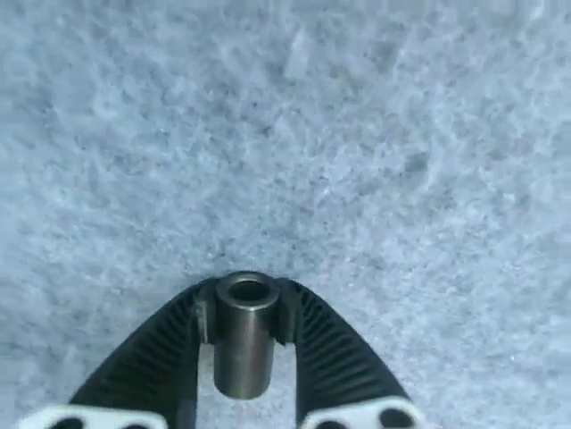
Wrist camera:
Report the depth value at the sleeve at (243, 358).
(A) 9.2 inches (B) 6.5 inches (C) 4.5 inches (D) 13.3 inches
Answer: C
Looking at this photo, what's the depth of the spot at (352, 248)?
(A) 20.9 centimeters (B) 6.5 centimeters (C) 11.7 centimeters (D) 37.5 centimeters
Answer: C
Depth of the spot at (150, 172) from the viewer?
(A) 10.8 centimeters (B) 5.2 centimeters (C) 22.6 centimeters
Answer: A
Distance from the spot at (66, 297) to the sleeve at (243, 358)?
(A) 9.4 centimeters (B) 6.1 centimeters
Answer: B
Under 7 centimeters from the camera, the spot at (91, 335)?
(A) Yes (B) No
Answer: B
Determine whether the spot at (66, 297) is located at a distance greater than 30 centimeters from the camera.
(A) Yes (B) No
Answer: B
